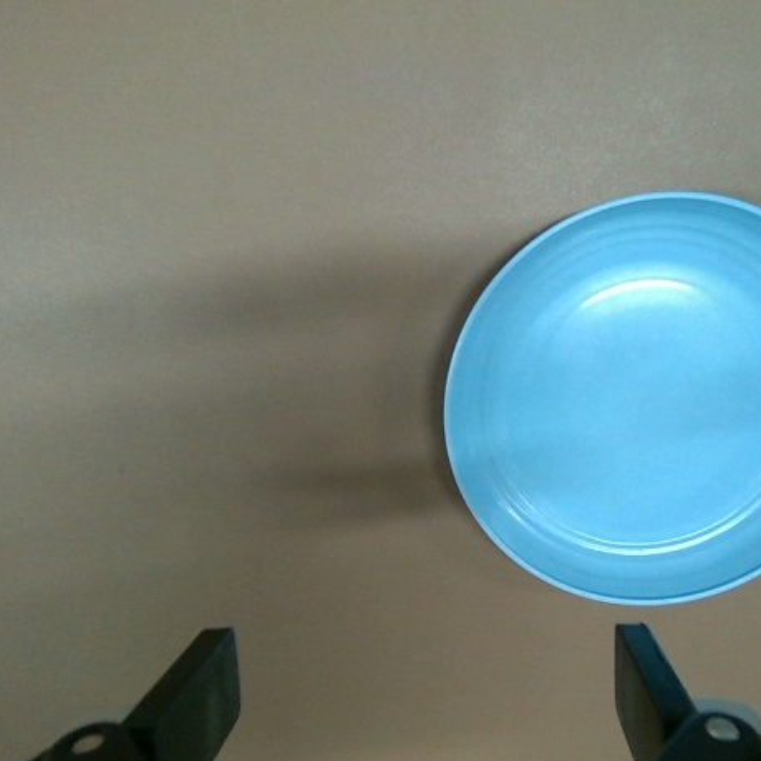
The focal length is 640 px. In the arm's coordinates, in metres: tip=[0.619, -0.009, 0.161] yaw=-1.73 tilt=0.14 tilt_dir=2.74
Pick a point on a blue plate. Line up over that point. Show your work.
Blue plate: at (659, 405)
Where the gripper would land: (453, 454)
Gap right in the picture ≈ 0.099 m
Gap up in the picture ≈ 0.018 m
Picture right, in the arm's axes = (cos(yaw), sin(yaw)) = (cos(-1.73), sin(-1.73)) = (-0.159, -0.987)
Picture up, in the arm's axes = (-sin(yaw), cos(yaw)) = (0.987, -0.159)
Move = gap right * picture right + gap up * picture up = 0.099 * (-0.159, -0.987) + 0.018 * (0.987, -0.159) = (0.002, -0.101) m
Target = tip + move = (0.619, -0.009) + (0.002, -0.101) = (0.621, -0.110) m
Length of the move = sqrt(0.002^2 + (-0.101)^2) = 0.101 m
Lined up already (within 0.02 m)? 0.101 >= 0.02, so no
